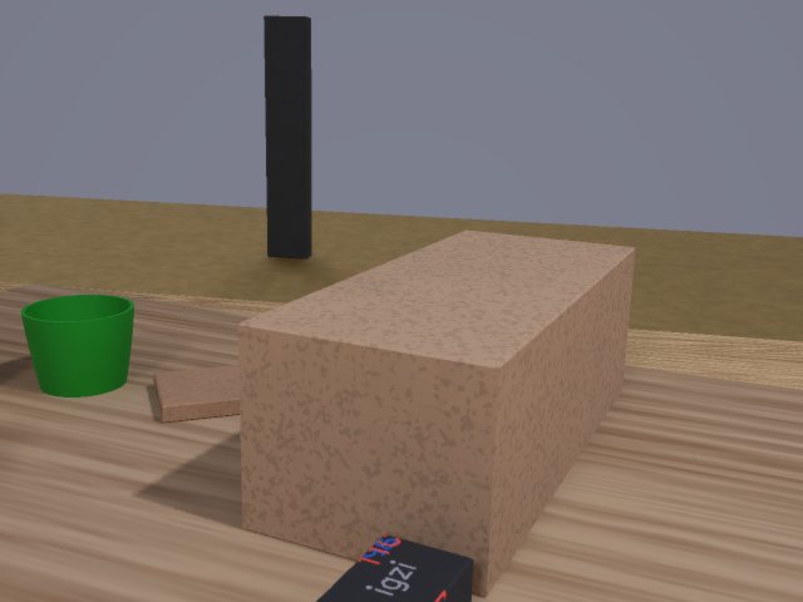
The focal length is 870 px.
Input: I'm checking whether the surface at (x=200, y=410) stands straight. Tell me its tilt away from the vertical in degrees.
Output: 0°
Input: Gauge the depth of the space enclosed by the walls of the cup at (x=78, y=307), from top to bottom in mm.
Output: 29 mm
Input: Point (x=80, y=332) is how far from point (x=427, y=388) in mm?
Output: 203 mm
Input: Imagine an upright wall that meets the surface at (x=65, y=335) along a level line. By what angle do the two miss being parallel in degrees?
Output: 6°
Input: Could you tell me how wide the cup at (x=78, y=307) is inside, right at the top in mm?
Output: 46 mm
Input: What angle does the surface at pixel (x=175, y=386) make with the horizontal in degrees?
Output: 0°
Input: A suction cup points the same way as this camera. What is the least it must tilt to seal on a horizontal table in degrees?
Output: 75°
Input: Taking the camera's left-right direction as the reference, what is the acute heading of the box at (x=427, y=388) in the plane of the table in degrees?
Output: 65°
